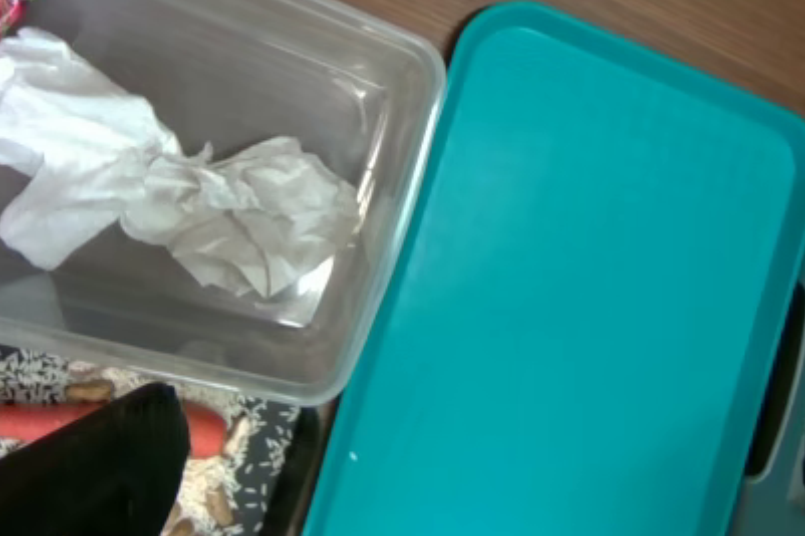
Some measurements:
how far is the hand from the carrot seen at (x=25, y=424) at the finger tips 37.1 cm away.
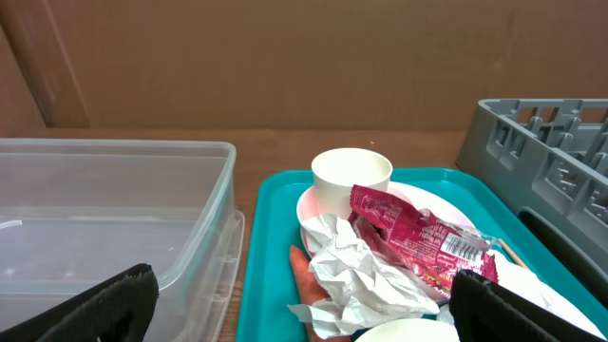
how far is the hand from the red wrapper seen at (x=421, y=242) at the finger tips 18.3 cm away.
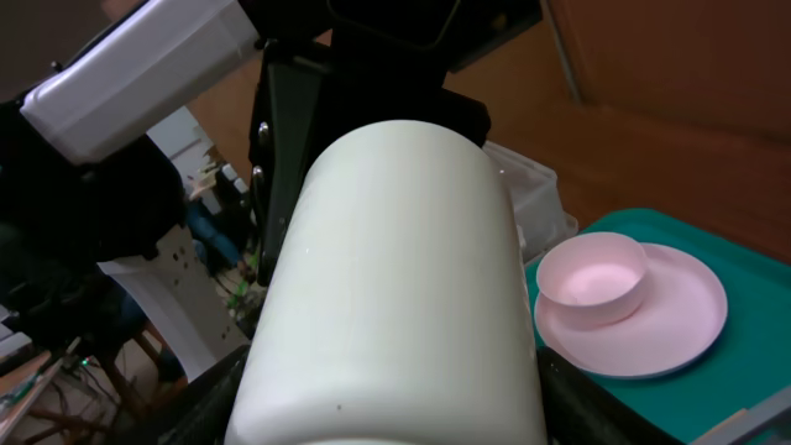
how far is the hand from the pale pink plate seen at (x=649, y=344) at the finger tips 40.9 cm away.
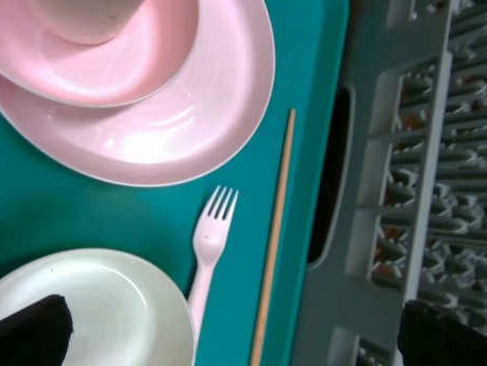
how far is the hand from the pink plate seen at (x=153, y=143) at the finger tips 15.8 cm away.
